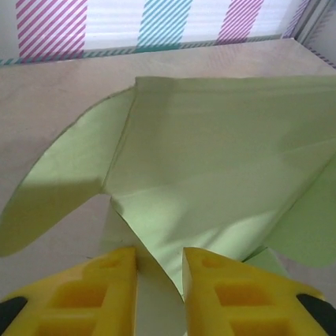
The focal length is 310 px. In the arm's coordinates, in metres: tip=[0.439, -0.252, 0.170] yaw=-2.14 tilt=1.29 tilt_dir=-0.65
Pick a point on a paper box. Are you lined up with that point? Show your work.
Paper box: at (225, 162)
Going straight down, the gripper lands at: (160, 264)
Error right in the picture ≈ 0.021 m
Error up in the picture ≈ 0.035 m
Picture right, in the arm's axes = (cos(yaw), sin(yaw)) = (cos(-2.14), sin(-2.14)) = (-0.539, -0.842)
Picture up, in the arm's axes = (-sin(yaw), cos(yaw)) = (0.842, -0.539)
Move = error right × picture right + error up × picture up = 0.021 × (-0.539, -0.842) + 0.035 × (0.842, -0.539) = (0.018, -0.037) m
Goal = tip + move = (0.439, -0.252) + (0.018, -0.037) = (0.457, -0.289) m
Length of the move = √(0.018² + (-0.037)²) = 0.041 m
Lined up (within 0.02 m)? 0.041 ≥ 0.02, so no
